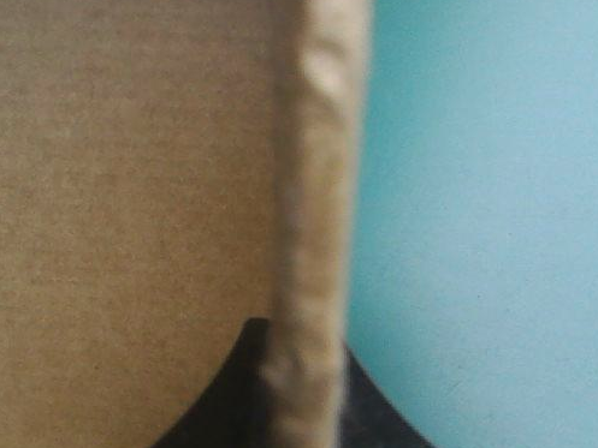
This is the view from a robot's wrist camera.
sensor-to-point at (596, 310) distance (m) = 0.32
est. distance the point at (407, 28) to the point at (596, 310) (m) = 0.22
measured depth of the point at (407, 28) (m) = 0.41
the point at (376, 141) distance to camera (m) = 0.39
the point at (361, 332) to the point at (475, 350) dist (m) = 0.06
distance from camera to the point at (475, 350) (m) = 0.33
